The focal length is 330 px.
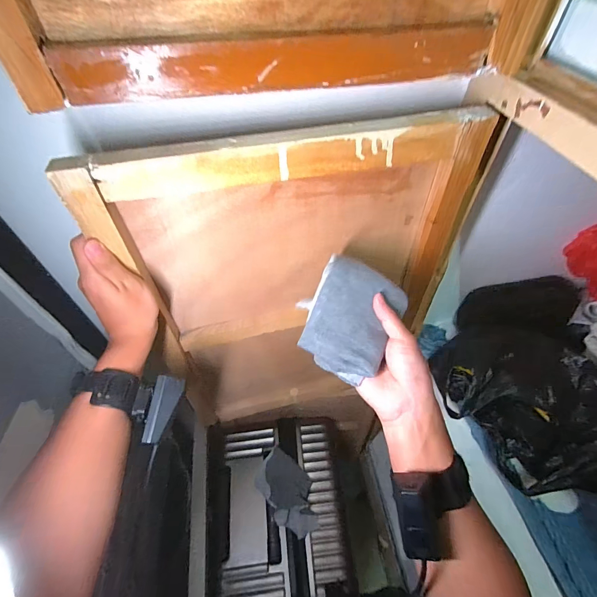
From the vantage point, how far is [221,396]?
644 mm

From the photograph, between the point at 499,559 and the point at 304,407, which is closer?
the point at 499,559

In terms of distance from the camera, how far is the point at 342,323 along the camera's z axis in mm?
358

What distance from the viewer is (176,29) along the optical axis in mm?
250

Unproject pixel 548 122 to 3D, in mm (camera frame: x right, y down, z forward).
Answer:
(203, -143, 269)

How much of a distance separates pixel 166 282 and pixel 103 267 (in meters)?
0.088

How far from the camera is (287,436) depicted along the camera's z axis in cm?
82.8

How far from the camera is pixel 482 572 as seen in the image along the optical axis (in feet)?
0.984

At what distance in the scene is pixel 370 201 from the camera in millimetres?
388

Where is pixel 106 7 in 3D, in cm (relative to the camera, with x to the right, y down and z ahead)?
(-13.6, -20.7, 23.5)

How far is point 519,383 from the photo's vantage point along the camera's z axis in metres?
0.552

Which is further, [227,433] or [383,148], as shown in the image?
[227,433]

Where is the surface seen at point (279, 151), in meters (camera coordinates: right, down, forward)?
(-0.017, -0.132, 0.296)

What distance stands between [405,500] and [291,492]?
0.520 metres

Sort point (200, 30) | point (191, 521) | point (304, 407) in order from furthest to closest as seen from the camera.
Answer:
1. point (304, 407)
2. point (191, 521)
3. point (200, 30)

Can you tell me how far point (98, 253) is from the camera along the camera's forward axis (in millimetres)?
320

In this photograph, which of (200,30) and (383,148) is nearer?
(200,30)

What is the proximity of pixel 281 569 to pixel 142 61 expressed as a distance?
83.2 centimetres

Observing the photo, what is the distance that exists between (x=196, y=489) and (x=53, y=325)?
1.469 ft

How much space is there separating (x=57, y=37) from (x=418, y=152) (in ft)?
1.023

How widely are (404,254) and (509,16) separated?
0.268 meters

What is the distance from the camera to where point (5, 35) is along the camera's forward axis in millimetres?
221

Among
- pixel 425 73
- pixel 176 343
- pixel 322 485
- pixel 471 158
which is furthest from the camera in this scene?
pixel 322 485
